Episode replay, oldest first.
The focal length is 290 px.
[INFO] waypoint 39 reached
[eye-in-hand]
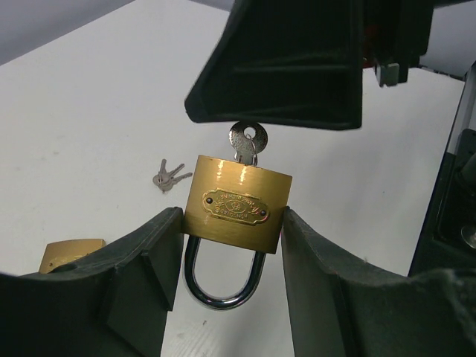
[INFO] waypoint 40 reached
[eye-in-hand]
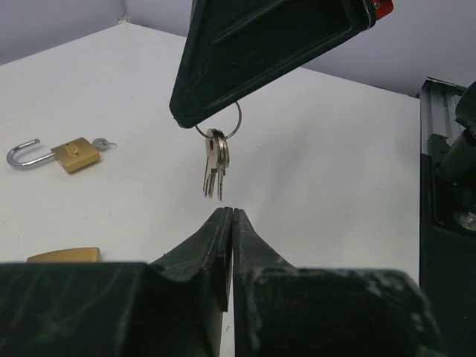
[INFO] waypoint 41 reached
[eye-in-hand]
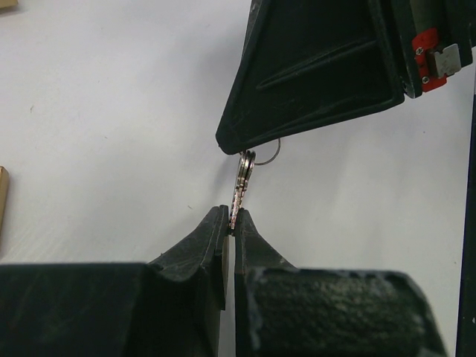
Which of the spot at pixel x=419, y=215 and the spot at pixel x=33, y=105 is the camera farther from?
The spot at pixel x=419, y=215

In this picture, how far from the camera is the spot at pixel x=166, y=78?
About 21 centimeters

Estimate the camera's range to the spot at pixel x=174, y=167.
About 18 centimeters

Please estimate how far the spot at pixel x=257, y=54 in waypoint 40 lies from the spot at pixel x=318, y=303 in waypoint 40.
About 11 centimeters

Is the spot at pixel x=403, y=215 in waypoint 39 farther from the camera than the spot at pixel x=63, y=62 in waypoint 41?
Yes

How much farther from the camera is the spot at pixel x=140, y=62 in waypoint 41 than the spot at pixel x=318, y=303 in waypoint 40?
18 centimeters

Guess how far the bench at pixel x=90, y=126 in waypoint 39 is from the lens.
About 42 centimeters

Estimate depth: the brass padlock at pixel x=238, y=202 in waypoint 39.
About 14 centimeters

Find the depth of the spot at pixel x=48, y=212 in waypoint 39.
About 33 centimeters

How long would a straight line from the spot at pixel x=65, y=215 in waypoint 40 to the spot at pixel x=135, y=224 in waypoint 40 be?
About 7 centimeters

